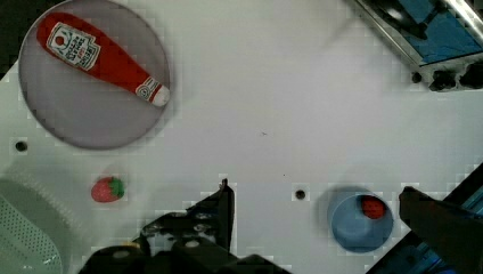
The breadth of the blue cup seen at column 357, row 225 is about 10.2 centimeters.
The real-world distance between the blue cup seen at column 357, row 225 and the strawberry seen at column 107, row 190 is approximately 40.7 centimeters.
